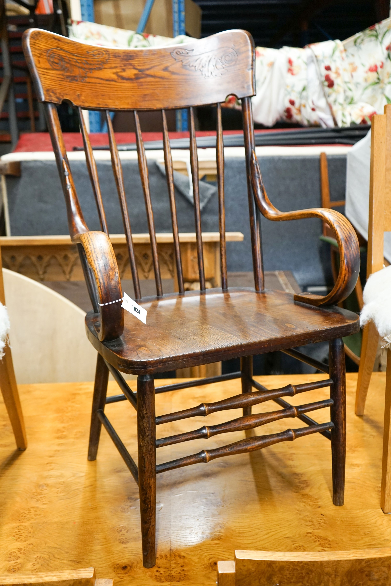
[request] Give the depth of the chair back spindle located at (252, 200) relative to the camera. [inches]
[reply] 55.9 inches.
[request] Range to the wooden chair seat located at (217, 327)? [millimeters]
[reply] 1136 millimeters.
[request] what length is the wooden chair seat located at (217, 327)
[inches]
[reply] 19.2 inches.
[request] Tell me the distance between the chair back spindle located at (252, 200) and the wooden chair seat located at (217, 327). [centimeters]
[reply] 40.9 centimeters.
